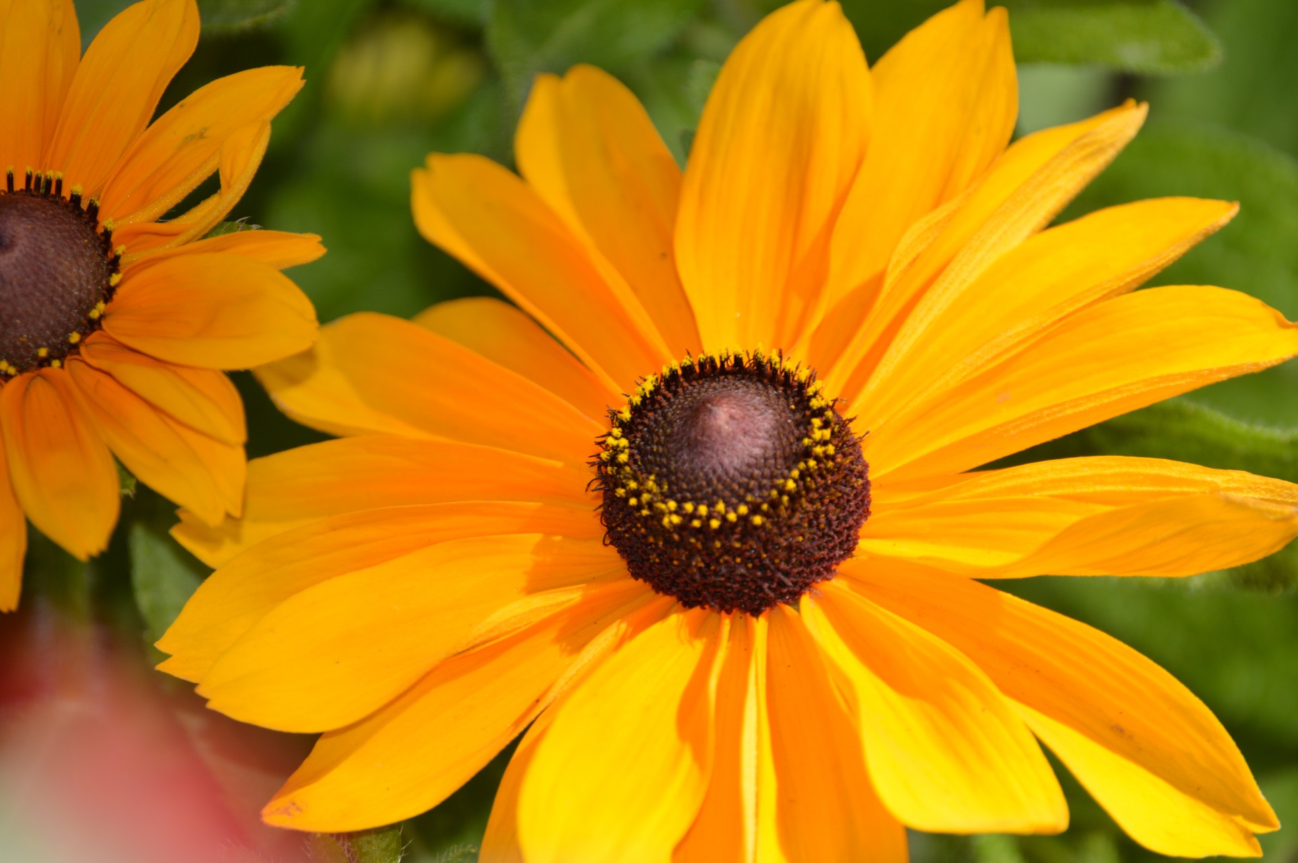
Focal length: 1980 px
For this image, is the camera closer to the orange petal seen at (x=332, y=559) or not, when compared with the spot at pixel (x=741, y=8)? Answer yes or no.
yes
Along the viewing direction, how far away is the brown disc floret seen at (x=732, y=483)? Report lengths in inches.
About 5.2 in.
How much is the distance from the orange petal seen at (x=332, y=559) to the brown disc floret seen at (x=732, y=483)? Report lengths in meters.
Approximately 0.029 m.
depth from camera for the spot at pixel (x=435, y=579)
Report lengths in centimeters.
I'd say 13.7 cm.
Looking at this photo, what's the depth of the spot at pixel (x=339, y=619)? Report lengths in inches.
5.3 in from the camera.
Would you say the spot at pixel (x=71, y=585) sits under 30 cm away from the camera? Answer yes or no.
yes
